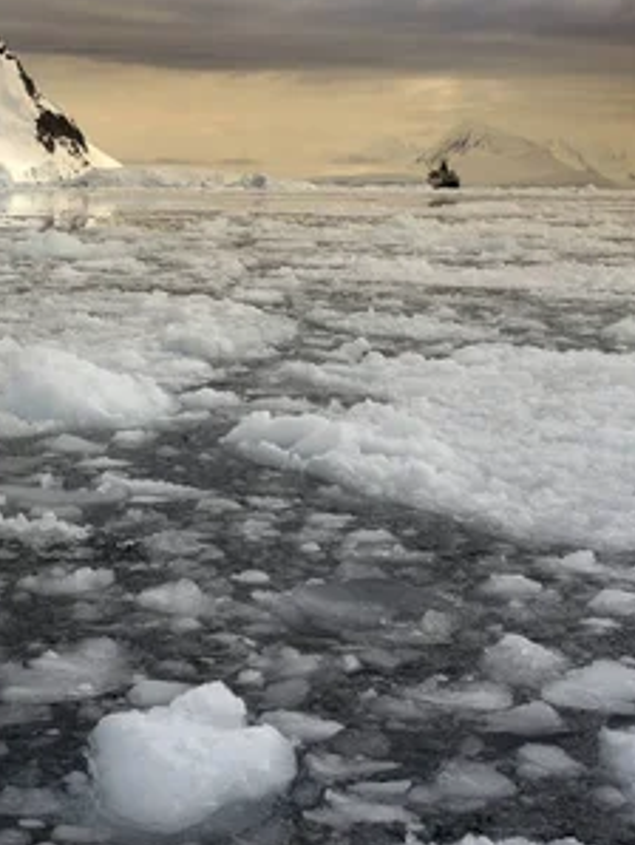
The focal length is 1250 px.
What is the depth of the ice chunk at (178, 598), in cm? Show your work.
Edges: (136, 599), (211, 601)
True size ≈ 24.6 cm
Size in pixels = √((211 - 136)² + (601 - 599)²) = 75 px
Distance from the camera = focal length · true size / size in pixels = 1250 · 24.6 / 75 = 410.0 cm
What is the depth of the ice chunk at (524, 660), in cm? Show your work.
Edges: (487, 647), (555, 678)
True size ≈ 21.4 cm
Size in pixels = √((555 - 487)² + (678 - 647)²) = 75 px
Distance from the camera = focal length · true size / size in pixels = 1250 · 21.4 / 75 = 356.7 cm
